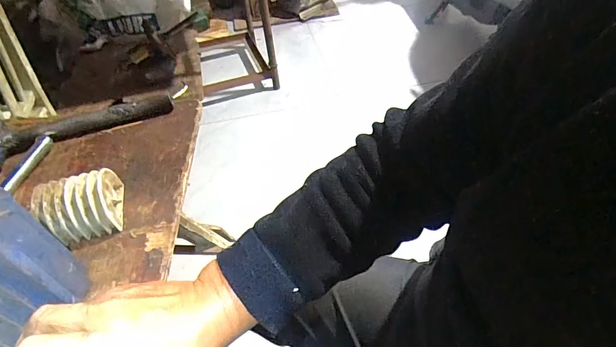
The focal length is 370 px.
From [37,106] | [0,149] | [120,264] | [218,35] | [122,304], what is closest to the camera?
[122,304]

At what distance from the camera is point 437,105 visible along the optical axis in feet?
0.959

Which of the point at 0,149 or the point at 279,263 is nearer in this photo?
the point at 279,263

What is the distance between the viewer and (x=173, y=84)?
1.579m

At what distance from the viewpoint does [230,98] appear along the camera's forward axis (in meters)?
1.737

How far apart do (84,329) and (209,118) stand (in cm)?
139.5

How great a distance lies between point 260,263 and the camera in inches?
12.05

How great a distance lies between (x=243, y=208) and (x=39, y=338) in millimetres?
1181

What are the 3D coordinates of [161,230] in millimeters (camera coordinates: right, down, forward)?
(-184, 72, 460)

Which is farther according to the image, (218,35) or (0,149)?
(218,35)

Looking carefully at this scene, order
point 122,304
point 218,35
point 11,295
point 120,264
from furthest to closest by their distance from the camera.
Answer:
1. point 218,35
2. point 120,264
3. point 11,295
4. point 122,304

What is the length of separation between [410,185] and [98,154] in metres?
0.482

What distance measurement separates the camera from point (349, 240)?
0.324 metres

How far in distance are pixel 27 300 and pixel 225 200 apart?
3.457 ft

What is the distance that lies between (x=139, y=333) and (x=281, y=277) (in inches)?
4.42

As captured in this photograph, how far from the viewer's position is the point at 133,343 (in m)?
0.259

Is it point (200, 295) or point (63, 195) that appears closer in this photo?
point (200, 295)

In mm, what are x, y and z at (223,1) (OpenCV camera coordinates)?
(-580, -1185, 2522)

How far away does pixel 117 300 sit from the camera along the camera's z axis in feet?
0.900

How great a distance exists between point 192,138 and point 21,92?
82.6 centimetres

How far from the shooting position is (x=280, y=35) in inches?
83.38

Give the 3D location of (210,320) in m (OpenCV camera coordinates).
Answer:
(-0.076, 0.116, 0.288)

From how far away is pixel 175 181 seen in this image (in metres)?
0.515
